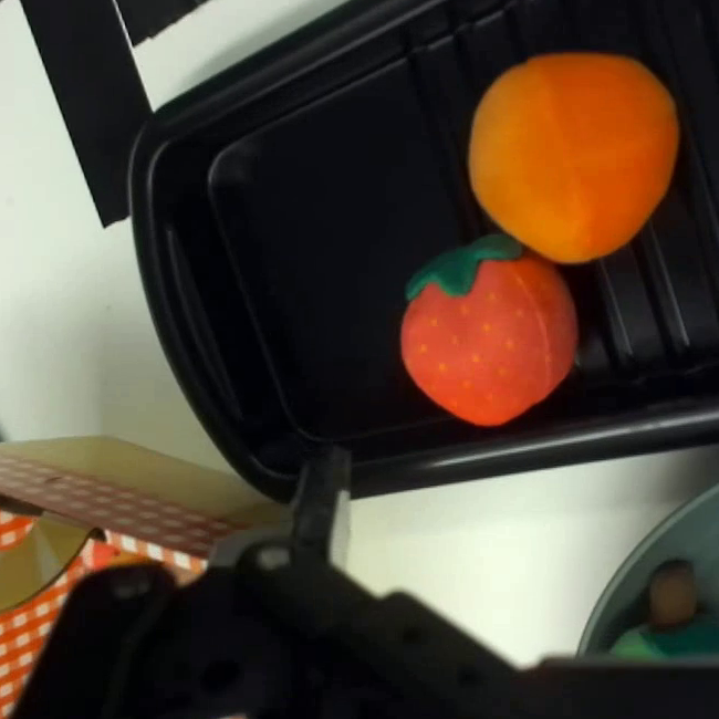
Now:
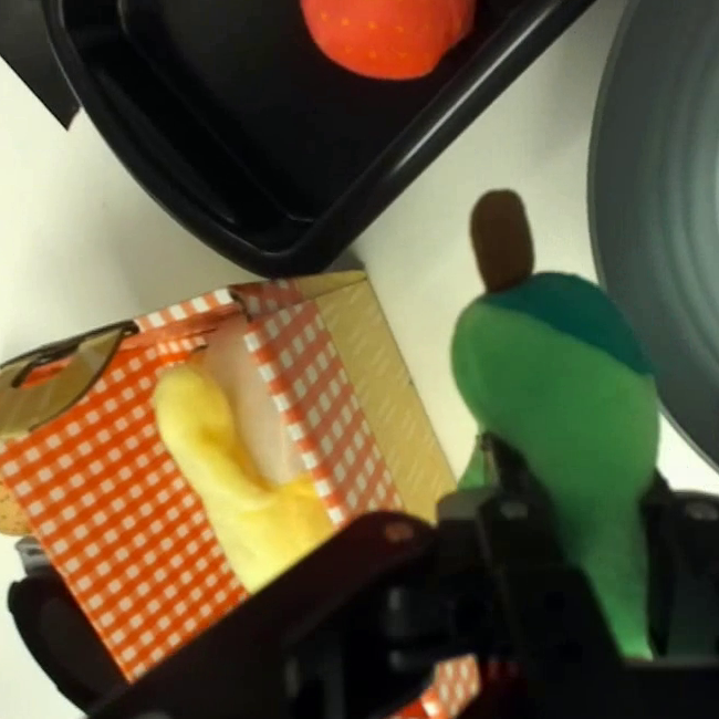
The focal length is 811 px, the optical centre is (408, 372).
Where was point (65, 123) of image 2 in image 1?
[105, 221]
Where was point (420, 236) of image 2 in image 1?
[412, 505]
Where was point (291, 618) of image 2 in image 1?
on the gripper
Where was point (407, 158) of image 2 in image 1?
[438, 472]
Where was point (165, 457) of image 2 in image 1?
hidden
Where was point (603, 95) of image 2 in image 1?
[651, 547]
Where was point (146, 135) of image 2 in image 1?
[187, 301]
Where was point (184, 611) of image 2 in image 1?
out of view
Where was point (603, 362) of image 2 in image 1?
out of view
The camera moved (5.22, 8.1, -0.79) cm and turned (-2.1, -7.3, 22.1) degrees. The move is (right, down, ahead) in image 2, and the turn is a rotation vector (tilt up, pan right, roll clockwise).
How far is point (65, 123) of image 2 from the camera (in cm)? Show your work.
In image 1: (105, 221)
Lens distortion: small
With the camera's turn undone = (105, 221) rotated by (2.1, 7.3, -22.1) degrees = (176, 299)
Disparity in y = 299 - 123 = 176 px
Pixels from centre = 299 - 372 = -73 px
Depth = (focal length * move down - pixels from centre * move ahead) / disparity = (811 * 8.1 - (-73) * (-0.79)) / 176 = (6569.1 - 57.67) / 176 = 6511.43 / 176 = 37.0 cm
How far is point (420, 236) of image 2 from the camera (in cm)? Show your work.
In image 1: (412, 505)
Lens distortion: small
With the camera's turn undone = (412, 505) rotated by (2.1, 7.3, -22.1) degrees = (558, 446)
Disparity in y = 446 - 236 = 210 px
Pixels from centre = 446 - 372 = 74 px
Depth = (focal length * move down - pixels from centre * move ahead) / disparity = (811 * 8.1 - 74 * (-0.79)) / 210 = (6569.1 - (-58.46)) / 210 = 6627.56 / 210 = 31.6 cm
